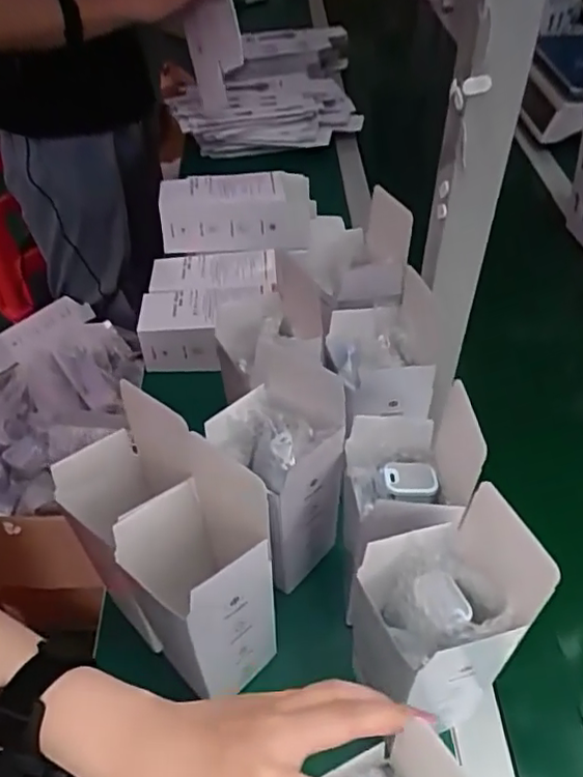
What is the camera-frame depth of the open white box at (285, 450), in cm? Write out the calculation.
Edge pixels: (268, 337), (288, 593)
Physical size parallel to the image plane ~ 21.6 cm
Size in pixels = sqrt((288 - 268)**2 + (593 - 337)**2) = 257 px
Focal length ~ 620 px
Distance = focal length * physical size / size in pixels = 620 * 21.6 / 257 = 52.1 cm
